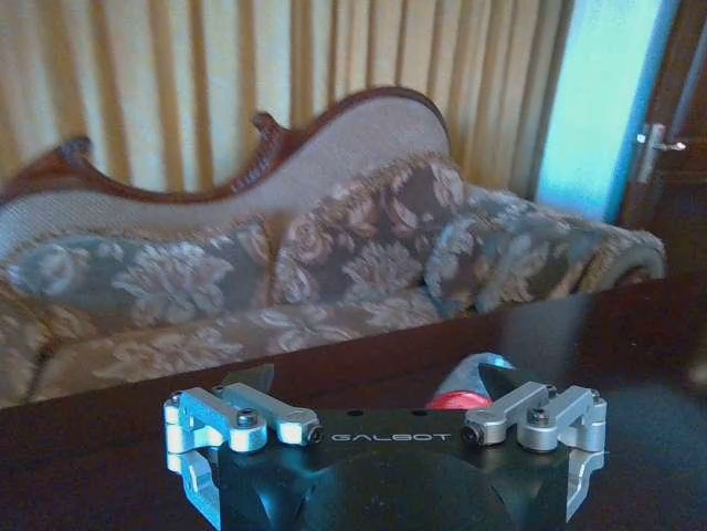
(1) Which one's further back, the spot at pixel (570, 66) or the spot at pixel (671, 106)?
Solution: The spot at pixel (570, 66), I'd say.
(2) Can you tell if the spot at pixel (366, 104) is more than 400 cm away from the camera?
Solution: No.
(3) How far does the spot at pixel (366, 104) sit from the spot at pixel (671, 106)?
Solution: Roughly 126 cm in a straight line.
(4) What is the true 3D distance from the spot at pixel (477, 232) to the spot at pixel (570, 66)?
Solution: The distance is about 133 cm.
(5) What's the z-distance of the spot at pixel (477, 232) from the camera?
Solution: The depth is 135 cm.
